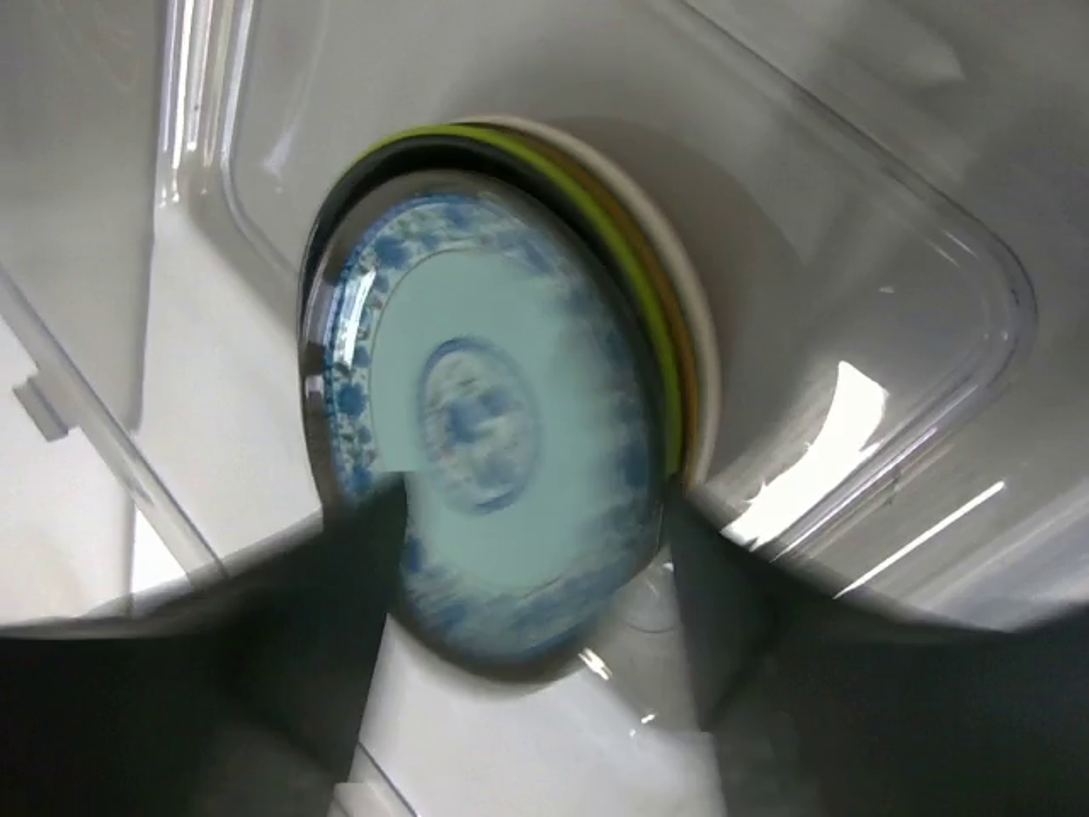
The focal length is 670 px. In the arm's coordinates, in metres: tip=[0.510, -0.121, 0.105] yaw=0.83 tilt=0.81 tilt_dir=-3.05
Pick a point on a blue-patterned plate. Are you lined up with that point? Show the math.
Blue-patterned plate: at (485, 426)
Going straight down, the gripper lands at: (605, 448)
Offset right in the picture ≈ -0.042 m
Offset up in the picture ≈ -0.004 m
Picture right, in the arm's axes = (cos(yaw), sin(yaw)) = (cos(0.83), sin(0.83)) = (0.675, 0.738)
Picture up, in the arm's axes = (-sin(yaw), cos(yaw)) = (-0.738, 0.675)
Move = offset right × picture right + offset up × picture up = -0.042 × (0.675, 0.738) + (-0.004) × (-0.738, 0.675) = (-0.025, -0.034) m
Target = tip + move = (0.510, -0.121) + (-0.025, -0.034) = (0.485, -0.155) m
Length of the move = √((-0.025)² + (-0.034)²) = 0.042 m
Lined up (within 0.02 m)? 0.042 ≥ 0.02, so no
